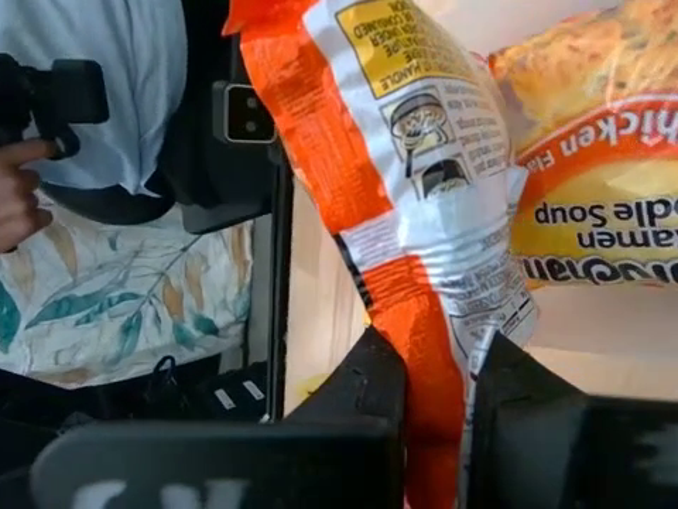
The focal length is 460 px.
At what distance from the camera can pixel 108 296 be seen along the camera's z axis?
1.66 metres

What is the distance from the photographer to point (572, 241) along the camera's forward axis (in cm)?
15.2

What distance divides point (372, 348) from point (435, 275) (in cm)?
1.7

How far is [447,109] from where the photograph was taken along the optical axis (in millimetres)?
79

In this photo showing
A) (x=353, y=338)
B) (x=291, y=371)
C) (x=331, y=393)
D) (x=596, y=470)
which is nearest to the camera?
(x=596, y=470)

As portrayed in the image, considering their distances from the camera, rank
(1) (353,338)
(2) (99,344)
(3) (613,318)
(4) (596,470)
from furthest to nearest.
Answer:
(2) (99,344) → (1) (353,338) → (3) (613,318) → (4) (596,470)

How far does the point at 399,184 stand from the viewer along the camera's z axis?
79 mm

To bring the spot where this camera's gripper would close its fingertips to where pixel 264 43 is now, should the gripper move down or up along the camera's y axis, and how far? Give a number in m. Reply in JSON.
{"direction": "up", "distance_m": 0.057}

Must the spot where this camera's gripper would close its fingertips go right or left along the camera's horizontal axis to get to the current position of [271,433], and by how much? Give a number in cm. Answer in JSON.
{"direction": "left", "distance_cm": 2.2}

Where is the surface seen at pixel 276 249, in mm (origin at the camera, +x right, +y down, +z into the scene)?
(-57, -5, 427)

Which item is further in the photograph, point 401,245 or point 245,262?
point 245,262

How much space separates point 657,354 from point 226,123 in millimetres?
319

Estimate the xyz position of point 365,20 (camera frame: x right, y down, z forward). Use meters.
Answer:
(0.005, -0.040, 0.077)

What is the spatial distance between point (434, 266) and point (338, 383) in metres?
0.03

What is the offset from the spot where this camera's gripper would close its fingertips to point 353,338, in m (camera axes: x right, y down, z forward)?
(-0.005, 0.046, 0.244)

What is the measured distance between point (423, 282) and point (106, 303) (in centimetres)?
179.2

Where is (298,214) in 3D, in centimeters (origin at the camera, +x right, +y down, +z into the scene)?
(-3.4, -3.4, 39.3)

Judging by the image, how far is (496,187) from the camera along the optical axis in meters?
0.08

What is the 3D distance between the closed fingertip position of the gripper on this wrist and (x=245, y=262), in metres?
1.81

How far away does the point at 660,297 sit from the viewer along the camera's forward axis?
183mm

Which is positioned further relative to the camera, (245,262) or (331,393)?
(245,262)

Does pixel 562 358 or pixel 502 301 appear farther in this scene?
pixel 562 358

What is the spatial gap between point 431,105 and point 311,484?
6.2 cm

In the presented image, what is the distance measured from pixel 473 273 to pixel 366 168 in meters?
0.03

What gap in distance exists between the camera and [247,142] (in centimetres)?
37.6

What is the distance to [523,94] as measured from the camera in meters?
0.15

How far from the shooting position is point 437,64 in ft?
0.26
